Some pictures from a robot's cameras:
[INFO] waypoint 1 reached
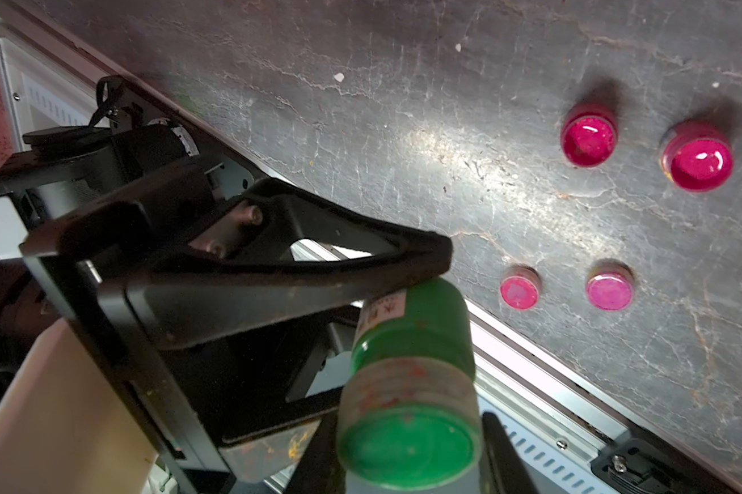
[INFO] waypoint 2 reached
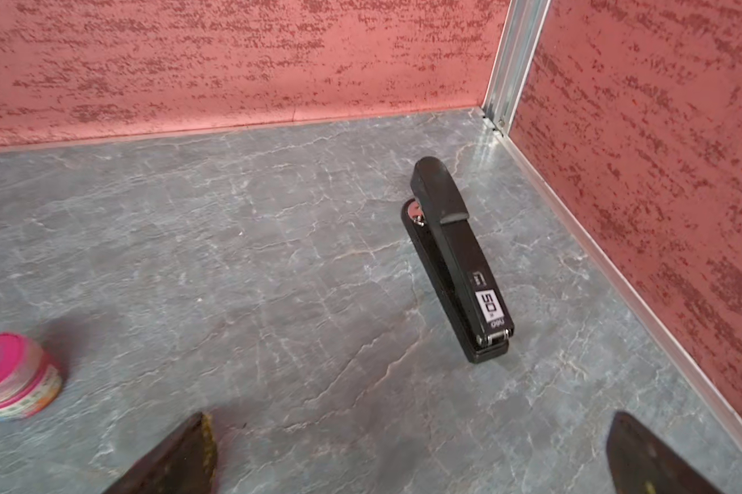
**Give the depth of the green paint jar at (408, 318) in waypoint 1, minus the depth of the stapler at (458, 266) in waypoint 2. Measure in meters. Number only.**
-0.173

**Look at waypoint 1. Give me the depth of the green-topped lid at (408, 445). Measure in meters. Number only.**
0.082

